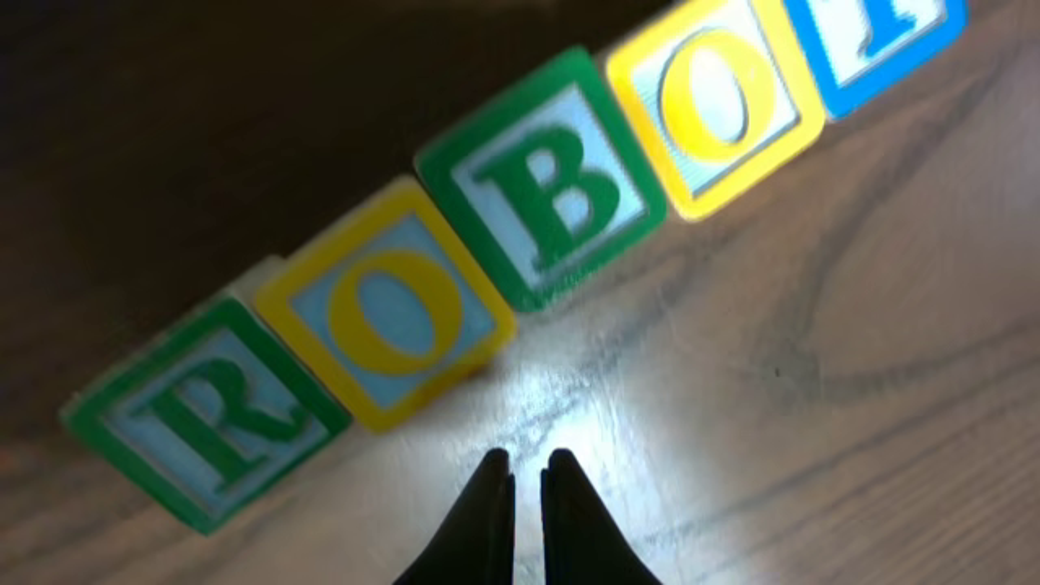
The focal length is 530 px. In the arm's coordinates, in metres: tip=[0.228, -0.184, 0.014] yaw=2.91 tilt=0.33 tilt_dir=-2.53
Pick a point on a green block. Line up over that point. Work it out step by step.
Green block: at (212, 415)
Spot straight below the gripper: (494, 418)
Offset right in the image ~ -0.048 m
Offset up in the image ~ 0.019 m
Image right, in the arm's axes = (cos(yaw), sin(yaw)) = (cos(2.91), sin(2.91)) = (-0.973, 0.230)
Image up, in the arm's axes = (-sin(yaw), cos(yaw)) = (-0.230, -0.973)
Move = offset right * image right + offset up * image up = -0.048 * (-0.973, 0.230) + 0.019 * (-0.230, -0.973) = (0.042, -0.030) m
Target = tip + move = (0.228, -0.184) + (0.042, -0.030) = (0.270, -0.214) m
Distance to move = sqrt(0.042**2 + (-0.030)**2) = 0.052 m
Lined up before moving (within 0.02 m)? 0.052 >= 0.02, so no
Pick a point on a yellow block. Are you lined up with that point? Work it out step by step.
Yellow block: at (434, 307)
Spot straight below the gripper: (494, 418)
Offset right in the image ~ -0.014 m
Offset up in the image ~ 0.034 m
Image right, in the arm's axes = (cos(yaw), sin(yaw)) = (cos(2.91), sin(2.91)) = (-0.973, 0.230)
Image up, in the arm's axes = (-sin(yaw), cos(yaw)) = (-0.230, -0.973)
Move = offset right * image right + offset up * image up = -0.014 * (-0.973, 0.230) + 0.034 * (-0.230, -0.973) = (0.006, -0.036) m
Target = tip + move = (0.228, -0.184) + (0.006, -0.036) = (0.234, -0.220) m
Distance to move = sqrt(0.006**2 + (-0.036)**2) = 0.036 m
Lined up (within 0.02 m)? 0.036 >= 0.02, so no
